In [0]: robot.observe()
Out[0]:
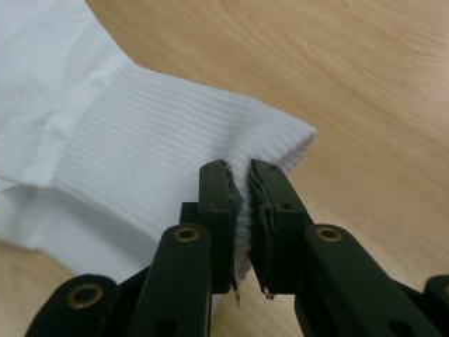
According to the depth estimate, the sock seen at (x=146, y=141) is 135 millimetres from the camera.
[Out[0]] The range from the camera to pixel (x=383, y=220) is 166 millimetres.
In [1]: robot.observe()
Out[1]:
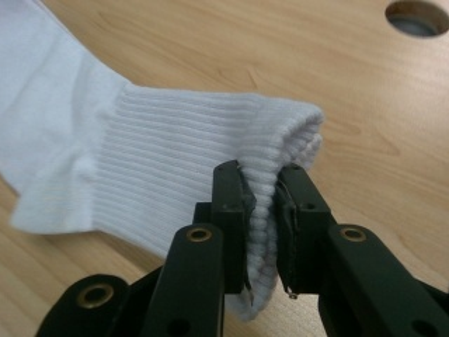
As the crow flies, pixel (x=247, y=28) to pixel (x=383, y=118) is 122 millimetres.
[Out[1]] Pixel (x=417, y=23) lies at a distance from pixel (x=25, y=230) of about 310 millimetres.
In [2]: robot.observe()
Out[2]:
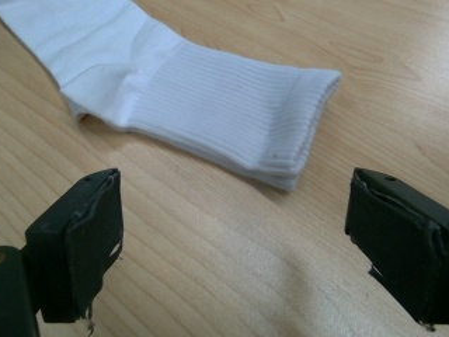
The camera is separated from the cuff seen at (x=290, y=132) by 149 millimetres.
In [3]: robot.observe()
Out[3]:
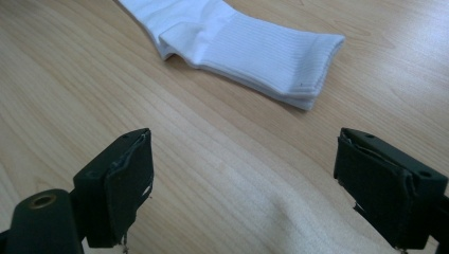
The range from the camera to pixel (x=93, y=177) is 61 millimetres.
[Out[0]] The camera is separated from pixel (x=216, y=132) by 125 millimetres.
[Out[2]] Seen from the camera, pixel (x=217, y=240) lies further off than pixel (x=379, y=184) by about 63 millimetres.
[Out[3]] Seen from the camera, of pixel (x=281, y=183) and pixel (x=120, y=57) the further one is pixel (x=120, y=57).
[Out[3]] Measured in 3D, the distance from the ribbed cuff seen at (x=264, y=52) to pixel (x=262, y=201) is 123 millimetres.
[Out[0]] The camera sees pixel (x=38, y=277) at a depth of 159 millimetres.
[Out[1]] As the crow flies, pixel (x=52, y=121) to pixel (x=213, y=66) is 111 millimetres.
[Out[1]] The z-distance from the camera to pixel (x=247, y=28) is 237 millimetres.
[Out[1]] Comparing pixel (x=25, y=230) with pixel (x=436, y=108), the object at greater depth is pixel (x=436, y=108).
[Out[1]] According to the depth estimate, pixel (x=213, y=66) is 219 millimetres from the camera.
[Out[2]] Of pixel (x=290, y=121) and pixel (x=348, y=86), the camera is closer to pixel (x=290, y=121).
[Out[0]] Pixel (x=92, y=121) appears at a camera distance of 145 millimetres.
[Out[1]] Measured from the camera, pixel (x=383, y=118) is 192 millimetres away.
